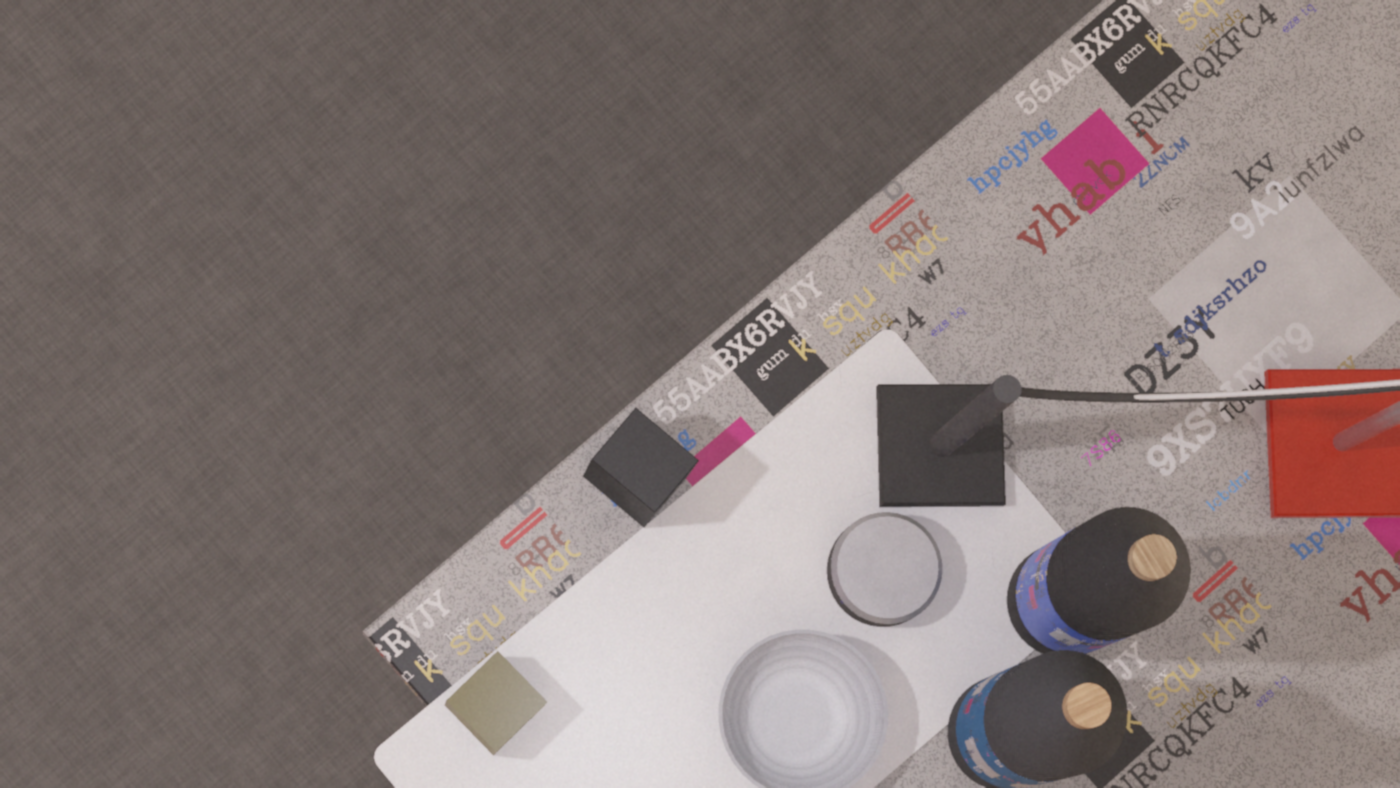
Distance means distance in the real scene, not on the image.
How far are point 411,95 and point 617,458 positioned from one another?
2.942 ft

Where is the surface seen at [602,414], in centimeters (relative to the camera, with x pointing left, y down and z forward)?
(9.3, 2.0, 335.5)

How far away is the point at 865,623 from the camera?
2668 millimetres

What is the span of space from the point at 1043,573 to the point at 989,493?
0.150 m

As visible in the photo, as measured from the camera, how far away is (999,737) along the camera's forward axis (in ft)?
8.107

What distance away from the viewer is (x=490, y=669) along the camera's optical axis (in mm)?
2591

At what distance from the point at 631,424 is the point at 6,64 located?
1.034 m

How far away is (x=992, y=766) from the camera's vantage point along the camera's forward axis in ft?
8.374

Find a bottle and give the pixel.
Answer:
[1100,582]

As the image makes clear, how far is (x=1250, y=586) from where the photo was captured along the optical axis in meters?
2.714

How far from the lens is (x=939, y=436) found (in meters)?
2.645

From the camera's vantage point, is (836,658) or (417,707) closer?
(836,658)

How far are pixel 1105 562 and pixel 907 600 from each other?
255 mm

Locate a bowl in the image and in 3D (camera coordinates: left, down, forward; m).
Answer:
(803, 712), at (-0.078, 0.241, 2.658)

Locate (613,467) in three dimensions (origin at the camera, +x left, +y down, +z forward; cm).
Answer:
(6.3, 5.4, 258.0)

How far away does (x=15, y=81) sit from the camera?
3349mm

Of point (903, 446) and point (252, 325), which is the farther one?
point (252, 325)

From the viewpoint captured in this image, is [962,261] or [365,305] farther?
[365,305]

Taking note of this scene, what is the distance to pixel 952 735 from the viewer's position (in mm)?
2648
